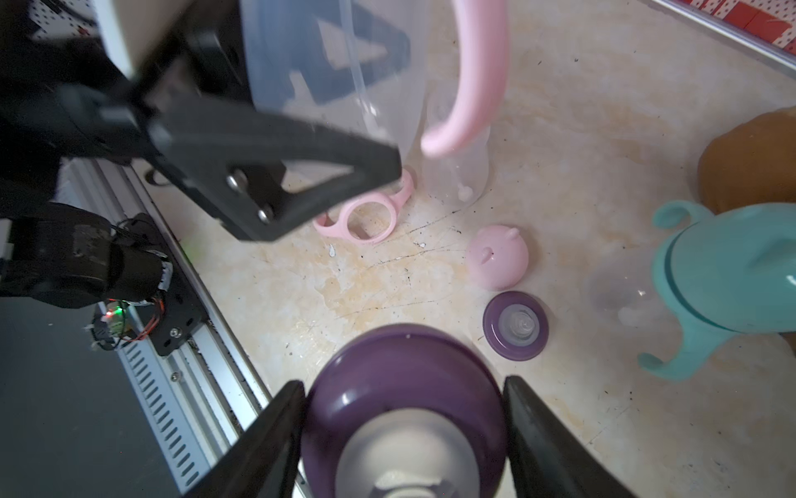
Ignoring sideways offset, the teal-topped bottle at (723, 275) is ahead of the fingertips along the gripper's axis by 7.2 cm.
To point right at the purple teat collar at (387, 367), I need to shift 0.4 cm to the left and 2.4 cm up.
By my estimate, the purple teat collar at (387, 367) is 7.8 cm from the camera.
To reach the teal-topped bottle at (723, 275), the hand has to go right.
The up/down move of the end effector in its own frame that lines it up with the teal-topped bottle at (723, 275) is 0.3 cm up.
